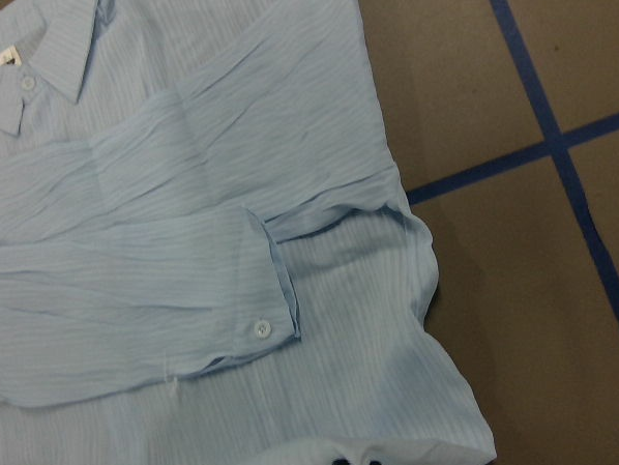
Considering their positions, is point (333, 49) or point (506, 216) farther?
point (333, 49)

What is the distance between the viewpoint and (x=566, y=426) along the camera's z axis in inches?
11.21

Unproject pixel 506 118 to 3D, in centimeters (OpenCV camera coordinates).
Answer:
(12.7, -7.3, 30.6)

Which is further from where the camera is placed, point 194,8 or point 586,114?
point 194,8

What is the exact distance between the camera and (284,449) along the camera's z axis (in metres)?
0.174

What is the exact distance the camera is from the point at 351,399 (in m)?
0.320

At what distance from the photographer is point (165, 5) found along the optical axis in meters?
0.387

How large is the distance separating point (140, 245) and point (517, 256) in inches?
10.82

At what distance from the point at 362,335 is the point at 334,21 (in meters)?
0.218

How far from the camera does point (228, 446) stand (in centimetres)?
34.6

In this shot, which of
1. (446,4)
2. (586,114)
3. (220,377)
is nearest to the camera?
(586,114)

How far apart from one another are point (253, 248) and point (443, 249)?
13.4 centimetres

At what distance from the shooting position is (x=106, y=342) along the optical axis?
38.1 centimetres

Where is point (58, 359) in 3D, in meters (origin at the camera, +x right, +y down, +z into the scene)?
(-0.204, 0.104, 0.392)

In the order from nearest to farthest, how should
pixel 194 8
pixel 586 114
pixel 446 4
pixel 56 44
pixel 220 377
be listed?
pixel 586 114 < pixel 446 4 < pixel 220 377 < pixel 194 8 < pixel 56 44

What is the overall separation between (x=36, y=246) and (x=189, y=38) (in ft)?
0.710

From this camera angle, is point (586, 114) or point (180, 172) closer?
point (586, 114)

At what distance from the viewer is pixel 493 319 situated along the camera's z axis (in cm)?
30.1

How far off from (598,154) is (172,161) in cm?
29.6

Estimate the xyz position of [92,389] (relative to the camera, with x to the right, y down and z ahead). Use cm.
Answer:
(-17.2, 12.5, 38.1)

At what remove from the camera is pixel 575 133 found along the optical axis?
0.294 m

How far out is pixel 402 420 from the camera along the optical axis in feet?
0.999

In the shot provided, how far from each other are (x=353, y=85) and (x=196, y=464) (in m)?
0.294
